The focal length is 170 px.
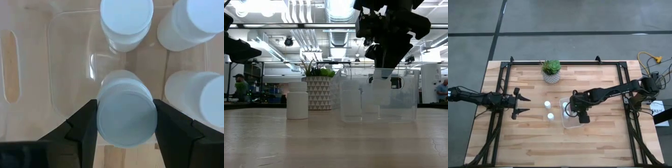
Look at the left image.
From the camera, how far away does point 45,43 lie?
18.7 cm

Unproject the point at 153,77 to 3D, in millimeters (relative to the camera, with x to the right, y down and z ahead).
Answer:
(47, -8, 187)

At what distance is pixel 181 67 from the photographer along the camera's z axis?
18.6cm

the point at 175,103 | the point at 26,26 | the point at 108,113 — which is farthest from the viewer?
the point at 26,26

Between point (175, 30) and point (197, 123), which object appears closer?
point (197, 123)

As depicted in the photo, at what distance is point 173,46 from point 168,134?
0.337ft

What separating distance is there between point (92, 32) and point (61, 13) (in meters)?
0.04

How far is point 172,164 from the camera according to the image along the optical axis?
8.4 centimetres

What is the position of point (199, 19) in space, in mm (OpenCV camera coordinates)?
(58, -43, 108)

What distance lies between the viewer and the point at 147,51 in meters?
0.18

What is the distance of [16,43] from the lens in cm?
18.8

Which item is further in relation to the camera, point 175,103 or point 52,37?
point 52,37

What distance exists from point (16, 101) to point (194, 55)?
0.688ft

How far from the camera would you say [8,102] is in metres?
0.19

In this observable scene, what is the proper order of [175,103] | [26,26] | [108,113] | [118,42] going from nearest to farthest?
[108,113] < [118,42] < [175,103] < [26,26]

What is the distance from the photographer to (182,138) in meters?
0.07

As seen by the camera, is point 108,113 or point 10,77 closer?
point 108,113

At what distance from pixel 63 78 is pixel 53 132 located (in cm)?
13.1

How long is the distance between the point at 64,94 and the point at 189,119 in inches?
5.67

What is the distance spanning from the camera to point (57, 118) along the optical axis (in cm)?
19.3

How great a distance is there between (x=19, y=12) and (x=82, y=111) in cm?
16.4

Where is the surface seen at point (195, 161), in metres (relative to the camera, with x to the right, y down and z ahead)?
(0.033, 0.030, 0.065)

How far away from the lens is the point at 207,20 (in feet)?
0.35
